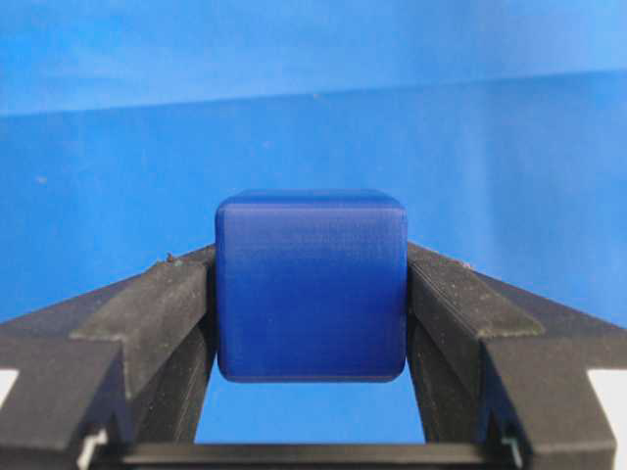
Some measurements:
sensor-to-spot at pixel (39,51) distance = 365 mm
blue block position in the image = (311,284)
